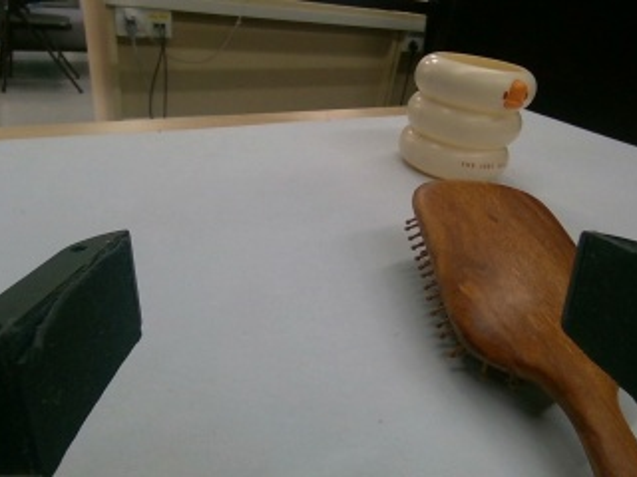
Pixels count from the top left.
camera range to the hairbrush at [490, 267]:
7.8 inches.
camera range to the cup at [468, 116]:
14.5 inches.
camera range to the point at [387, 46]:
74.0 inches.
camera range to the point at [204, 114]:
64.4 inches.
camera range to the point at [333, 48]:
69.4 inches.
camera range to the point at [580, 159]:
20.4 inches.
